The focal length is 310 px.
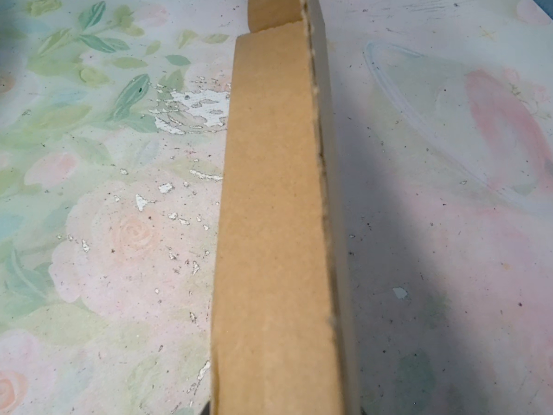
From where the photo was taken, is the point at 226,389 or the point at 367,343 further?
the point at 367,343

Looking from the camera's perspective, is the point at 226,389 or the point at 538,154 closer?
the point at 226,389

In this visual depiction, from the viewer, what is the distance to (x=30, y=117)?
0.31m

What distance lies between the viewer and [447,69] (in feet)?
1.30

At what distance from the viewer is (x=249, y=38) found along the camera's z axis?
0.14 m

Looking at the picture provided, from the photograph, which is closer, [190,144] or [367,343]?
[367,343]

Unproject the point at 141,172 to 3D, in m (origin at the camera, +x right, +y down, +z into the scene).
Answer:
(-0.124, -0.029, 0.295)

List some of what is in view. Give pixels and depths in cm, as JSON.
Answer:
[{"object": "box", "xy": [273, 233], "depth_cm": 8.8}]

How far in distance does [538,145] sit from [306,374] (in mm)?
413

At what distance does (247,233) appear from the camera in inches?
3.58

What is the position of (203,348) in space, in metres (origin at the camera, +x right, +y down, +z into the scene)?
(-0.055, 0.101, 0.230)

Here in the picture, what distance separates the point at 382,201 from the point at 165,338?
221 mm

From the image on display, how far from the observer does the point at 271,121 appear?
109 millimetres

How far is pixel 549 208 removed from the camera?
1.033 feet

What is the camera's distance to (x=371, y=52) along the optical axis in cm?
39.8

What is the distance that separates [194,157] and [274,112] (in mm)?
211

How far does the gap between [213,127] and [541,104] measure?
0.39 m

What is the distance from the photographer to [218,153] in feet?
1.02
